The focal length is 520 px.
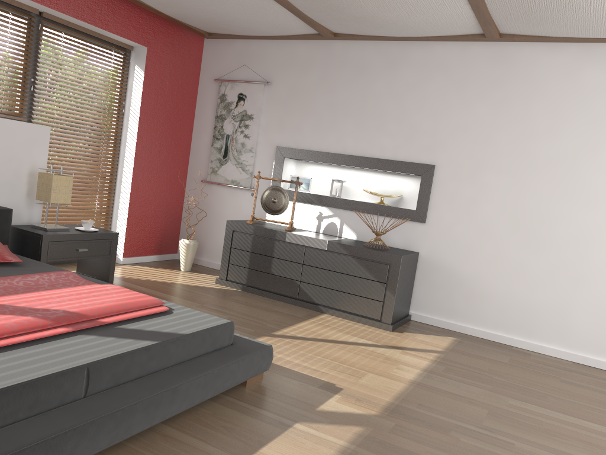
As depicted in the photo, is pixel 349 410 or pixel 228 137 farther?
pixel 228 137

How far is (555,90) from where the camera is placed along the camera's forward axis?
410cm

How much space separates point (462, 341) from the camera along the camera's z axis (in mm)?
4164

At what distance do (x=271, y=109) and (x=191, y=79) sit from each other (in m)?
1.01

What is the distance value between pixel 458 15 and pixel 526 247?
6.14 ft

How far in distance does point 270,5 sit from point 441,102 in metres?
1.64

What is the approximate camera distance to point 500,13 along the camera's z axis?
3503mm

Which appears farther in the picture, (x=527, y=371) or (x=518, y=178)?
(x=518, y=178)

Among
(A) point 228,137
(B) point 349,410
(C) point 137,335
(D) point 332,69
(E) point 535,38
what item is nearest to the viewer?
(C) point 137,335

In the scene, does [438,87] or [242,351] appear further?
[438,87]

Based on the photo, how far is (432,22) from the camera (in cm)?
380

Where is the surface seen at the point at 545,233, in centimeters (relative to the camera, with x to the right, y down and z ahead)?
(191, 5, 414)

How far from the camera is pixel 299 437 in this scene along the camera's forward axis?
2227 mm

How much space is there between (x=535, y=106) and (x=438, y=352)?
2087 millimetres

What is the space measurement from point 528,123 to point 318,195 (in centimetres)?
193

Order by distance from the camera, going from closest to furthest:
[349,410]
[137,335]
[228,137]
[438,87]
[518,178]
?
[137,335] < [349,410] < [518,178] < [438,87] < [228,137]

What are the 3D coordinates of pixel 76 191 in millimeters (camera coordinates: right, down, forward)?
(-2071, -332, 4788)

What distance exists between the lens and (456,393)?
3018 mm

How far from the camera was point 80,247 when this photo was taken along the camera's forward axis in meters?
4.05

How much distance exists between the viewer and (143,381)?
82.9 inches

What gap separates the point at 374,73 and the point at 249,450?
12.0ft

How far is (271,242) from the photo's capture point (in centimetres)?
465

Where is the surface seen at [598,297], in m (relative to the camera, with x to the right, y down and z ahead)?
(2.24, 0.53, 3.98)
